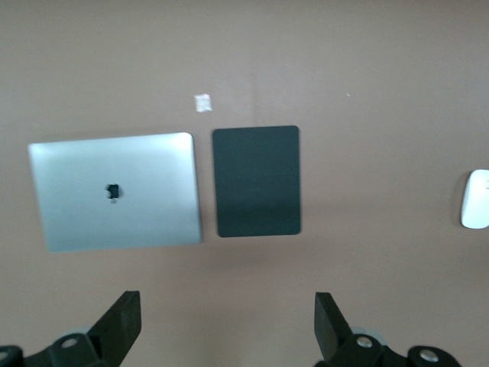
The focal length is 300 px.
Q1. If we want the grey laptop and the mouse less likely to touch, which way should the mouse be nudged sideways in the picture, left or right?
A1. right

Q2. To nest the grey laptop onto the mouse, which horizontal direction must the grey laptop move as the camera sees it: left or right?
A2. right

